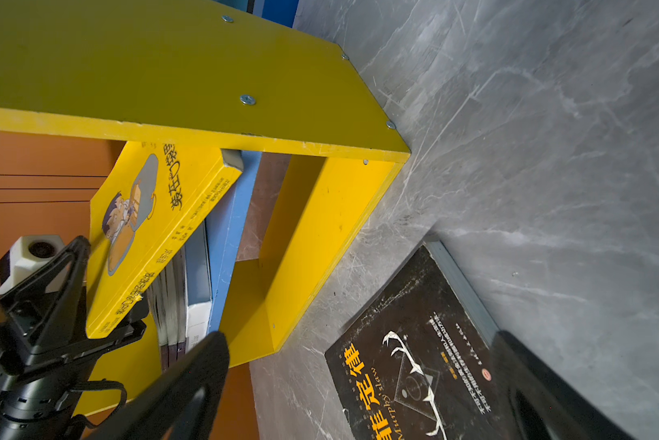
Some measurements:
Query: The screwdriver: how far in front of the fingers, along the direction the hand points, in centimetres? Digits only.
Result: no screwdriver in this image
Query: At which pixel can you see the black book, and how far away, in centimetres?
Result: x=419, y=354, 22.2 centimetres
